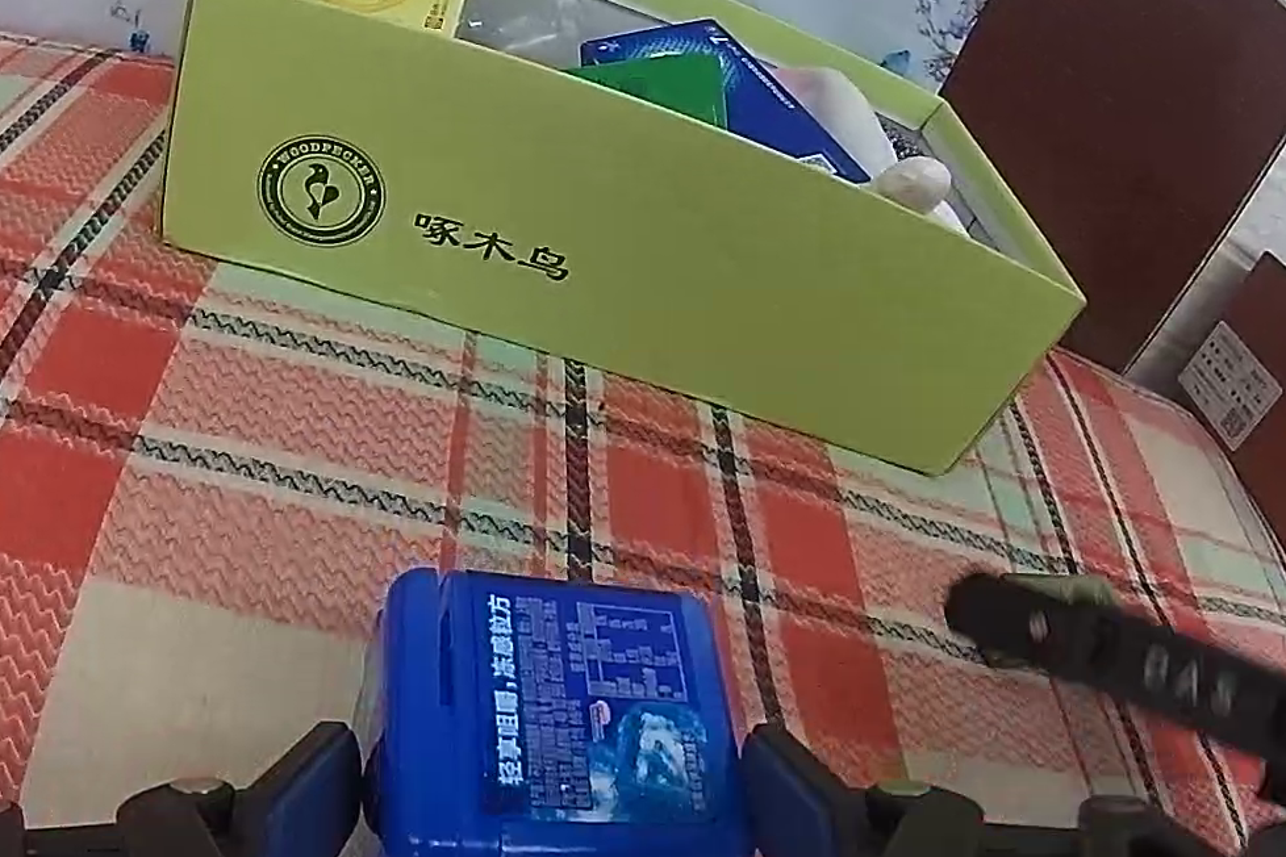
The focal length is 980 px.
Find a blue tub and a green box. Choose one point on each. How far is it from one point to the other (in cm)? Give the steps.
Blue tub: pixel (560, 755), depth ≈ 12.9 cm
Green box: pixel (606, 249), depth ≈ 26.8 cm
Difference across the image ≈ 10.7 cm
Depth difference = 26.8 - 12.9 = 13.9 cm
Distance = √(difference across the image² + depth difference²) = √(10.7² + 13.9²) = 17.5 cm
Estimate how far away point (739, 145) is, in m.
0.24
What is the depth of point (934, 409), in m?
0.31
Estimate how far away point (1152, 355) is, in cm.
50.8
